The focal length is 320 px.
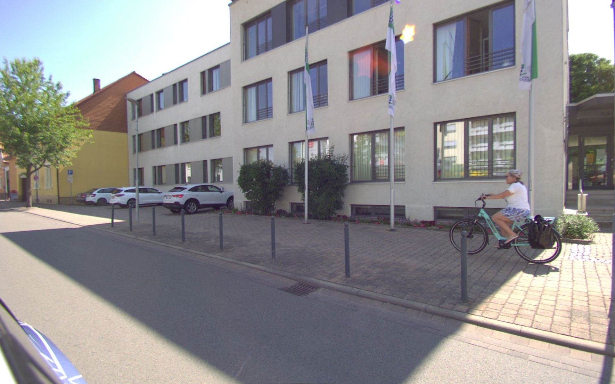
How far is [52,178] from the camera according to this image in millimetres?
30214

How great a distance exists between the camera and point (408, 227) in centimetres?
982

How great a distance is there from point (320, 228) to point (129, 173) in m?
29.4

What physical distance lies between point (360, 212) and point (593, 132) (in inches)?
432

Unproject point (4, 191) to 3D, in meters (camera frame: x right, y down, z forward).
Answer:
(-43.27, 0.08, 46.41)

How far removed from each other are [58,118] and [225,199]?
2119 centimetres

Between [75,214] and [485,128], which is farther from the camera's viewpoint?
[75,214]

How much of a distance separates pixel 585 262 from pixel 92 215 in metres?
21.3

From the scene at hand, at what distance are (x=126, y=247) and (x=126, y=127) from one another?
29.1 m

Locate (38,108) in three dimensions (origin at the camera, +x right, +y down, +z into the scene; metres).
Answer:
(-20.05, -6.06, 24.28)

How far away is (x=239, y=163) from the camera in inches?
687

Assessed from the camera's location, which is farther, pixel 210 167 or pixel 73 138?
pixel 73 138

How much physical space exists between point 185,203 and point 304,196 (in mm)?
7648

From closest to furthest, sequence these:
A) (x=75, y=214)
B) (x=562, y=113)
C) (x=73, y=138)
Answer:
(x=562, y=113), (x=75, y=214), (x=73, y=138)

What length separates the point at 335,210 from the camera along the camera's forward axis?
479 inches

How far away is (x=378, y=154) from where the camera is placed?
12.6 meters

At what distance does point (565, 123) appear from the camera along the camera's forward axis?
8.59m

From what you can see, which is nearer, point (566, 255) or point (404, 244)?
point (566, 255)

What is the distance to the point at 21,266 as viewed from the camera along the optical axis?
20.7 feet

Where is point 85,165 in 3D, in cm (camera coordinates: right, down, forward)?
(-2063, -237, 3035)

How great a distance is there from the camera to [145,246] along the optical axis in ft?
28.8

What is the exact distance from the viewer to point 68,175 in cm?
2869

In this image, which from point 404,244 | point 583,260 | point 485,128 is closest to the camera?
point 583,260
